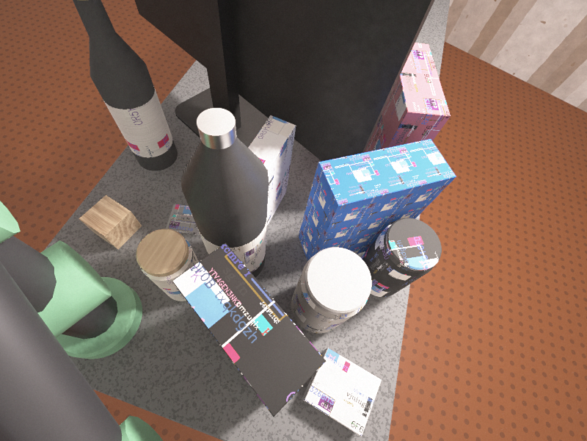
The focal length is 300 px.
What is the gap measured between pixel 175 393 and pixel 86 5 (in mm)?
494

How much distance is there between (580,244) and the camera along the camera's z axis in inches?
62.36

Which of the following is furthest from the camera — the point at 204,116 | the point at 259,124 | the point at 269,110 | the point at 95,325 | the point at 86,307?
the point at 259,124

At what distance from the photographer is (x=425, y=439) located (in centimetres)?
111.2

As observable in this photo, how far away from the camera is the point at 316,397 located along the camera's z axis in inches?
15.97

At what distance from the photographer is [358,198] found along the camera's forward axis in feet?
1.115

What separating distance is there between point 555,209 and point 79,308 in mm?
2163

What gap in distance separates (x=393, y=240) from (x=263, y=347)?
0.731 ft

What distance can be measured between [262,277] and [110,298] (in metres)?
0.218

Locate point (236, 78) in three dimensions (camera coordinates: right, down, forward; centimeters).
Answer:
(-10.1, -25.1, 53.3)

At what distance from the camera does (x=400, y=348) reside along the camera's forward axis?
473 mm

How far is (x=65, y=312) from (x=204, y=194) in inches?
7.62

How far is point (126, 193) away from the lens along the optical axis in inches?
21.65

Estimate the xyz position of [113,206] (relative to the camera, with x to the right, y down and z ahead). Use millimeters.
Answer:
(-285, -22, 477)

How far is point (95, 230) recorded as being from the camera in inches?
18.08

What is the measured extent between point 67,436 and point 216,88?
1.731 ft

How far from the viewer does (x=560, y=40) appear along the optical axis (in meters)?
1.937

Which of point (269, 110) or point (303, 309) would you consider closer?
point (303, 309)

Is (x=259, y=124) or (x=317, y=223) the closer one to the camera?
(x=317, y=223)

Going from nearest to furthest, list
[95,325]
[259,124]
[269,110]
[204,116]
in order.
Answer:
[204,116], [95,325], [269,110], [259,124]

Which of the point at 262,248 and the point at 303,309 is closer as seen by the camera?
the point at 303,309

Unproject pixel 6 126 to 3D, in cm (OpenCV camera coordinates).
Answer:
(-149.3, -49.0, 156.7)

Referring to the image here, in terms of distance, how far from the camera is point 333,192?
34.1 centimetres
